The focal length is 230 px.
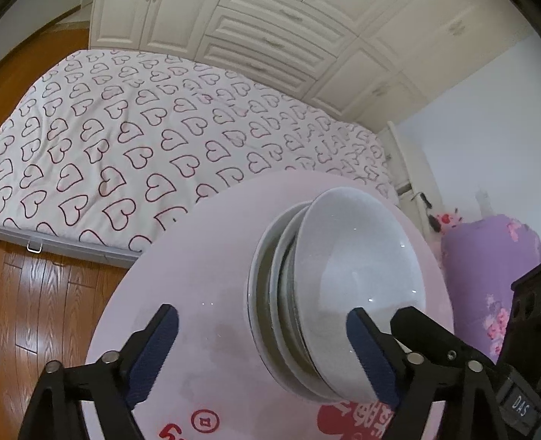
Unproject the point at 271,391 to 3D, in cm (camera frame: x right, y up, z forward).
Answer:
(0.4, -17.2, 19.6)

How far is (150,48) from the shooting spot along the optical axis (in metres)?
0.991

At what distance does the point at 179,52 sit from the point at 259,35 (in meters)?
0.460

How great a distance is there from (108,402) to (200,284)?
0.522 feet

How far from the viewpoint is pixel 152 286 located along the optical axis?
0.173 meters

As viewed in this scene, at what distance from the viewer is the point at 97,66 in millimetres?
675

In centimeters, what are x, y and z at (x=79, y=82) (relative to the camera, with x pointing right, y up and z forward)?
(-75.5, 58.6, 60.5)

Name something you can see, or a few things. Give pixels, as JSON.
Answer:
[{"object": "round pink table", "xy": [193, 269]}, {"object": "white heart-print cover", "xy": [129, 140]}, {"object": "white bowl", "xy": [356, 284]}]

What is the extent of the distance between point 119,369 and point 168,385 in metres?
0.136

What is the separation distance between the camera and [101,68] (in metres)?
0.685

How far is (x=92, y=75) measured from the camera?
0.648 m

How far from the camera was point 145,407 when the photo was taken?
13.0 centimetres

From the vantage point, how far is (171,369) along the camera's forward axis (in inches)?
6.18

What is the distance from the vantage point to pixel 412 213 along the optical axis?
3.742 ft
